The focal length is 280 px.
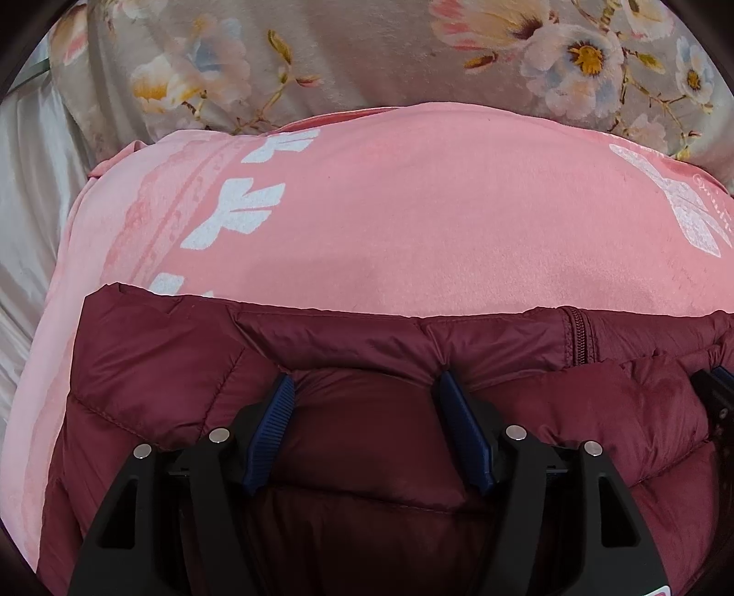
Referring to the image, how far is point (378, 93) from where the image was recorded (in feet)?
1.149

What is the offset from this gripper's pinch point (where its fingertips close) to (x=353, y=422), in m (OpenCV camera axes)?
(-0.005, 0.006, -0.035)

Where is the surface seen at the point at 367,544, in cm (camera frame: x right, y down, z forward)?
(0.0, 6.8, 6.0)

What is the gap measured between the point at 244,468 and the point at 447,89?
0.486 m

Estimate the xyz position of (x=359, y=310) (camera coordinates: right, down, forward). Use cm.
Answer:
(-0.6, 0.2, 16.8)

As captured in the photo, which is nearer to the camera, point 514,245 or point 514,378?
point 514,378

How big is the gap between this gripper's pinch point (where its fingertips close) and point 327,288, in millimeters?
75

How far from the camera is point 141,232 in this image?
0.814 ft

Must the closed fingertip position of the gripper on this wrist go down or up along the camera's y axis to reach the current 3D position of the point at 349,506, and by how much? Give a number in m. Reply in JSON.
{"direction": "down", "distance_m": 0.027}

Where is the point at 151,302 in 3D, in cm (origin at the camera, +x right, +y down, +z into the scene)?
(-11.5, -0.2, 11.8)

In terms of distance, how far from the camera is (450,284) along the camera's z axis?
172mm

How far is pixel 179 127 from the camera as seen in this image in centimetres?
37.1

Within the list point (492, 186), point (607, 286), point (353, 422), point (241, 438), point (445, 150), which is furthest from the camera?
point (445, 150)

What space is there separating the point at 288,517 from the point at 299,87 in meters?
0.499

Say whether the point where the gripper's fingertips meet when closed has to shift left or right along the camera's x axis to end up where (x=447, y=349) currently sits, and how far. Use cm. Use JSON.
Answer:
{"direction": "right", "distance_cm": 3.3}

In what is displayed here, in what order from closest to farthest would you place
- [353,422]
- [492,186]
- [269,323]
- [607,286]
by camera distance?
[353,422], [269,323], [607,286], [492,186]

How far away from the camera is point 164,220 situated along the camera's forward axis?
258 mm

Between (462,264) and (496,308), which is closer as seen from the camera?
(496,308)

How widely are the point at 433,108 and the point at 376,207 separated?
252 millimetres

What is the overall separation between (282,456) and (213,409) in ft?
0.107

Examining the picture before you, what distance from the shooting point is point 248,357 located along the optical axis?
116 millimetres

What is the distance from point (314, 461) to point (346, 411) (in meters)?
0.023

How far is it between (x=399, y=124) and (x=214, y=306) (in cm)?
32.1

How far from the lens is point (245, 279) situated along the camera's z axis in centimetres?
19.8

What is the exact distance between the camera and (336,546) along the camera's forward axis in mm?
60

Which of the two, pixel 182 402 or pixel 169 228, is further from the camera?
pixel 169 228

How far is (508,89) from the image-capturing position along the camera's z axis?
0.307 m
